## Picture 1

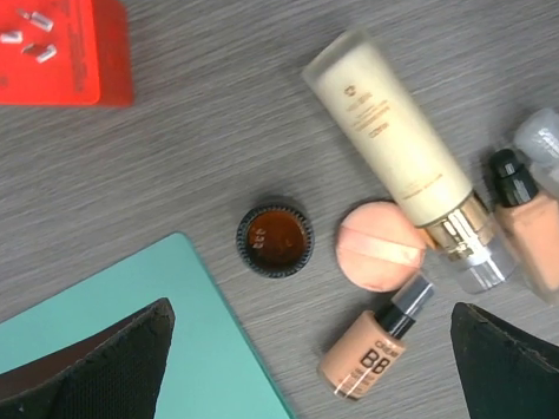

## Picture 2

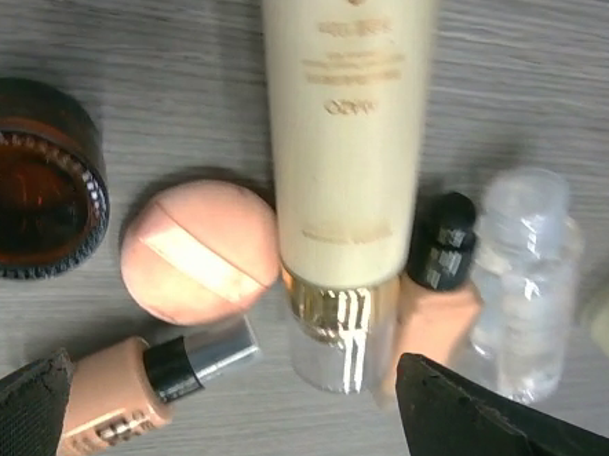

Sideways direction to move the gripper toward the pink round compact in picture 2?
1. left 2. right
1
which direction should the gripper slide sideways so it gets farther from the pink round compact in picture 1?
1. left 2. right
1
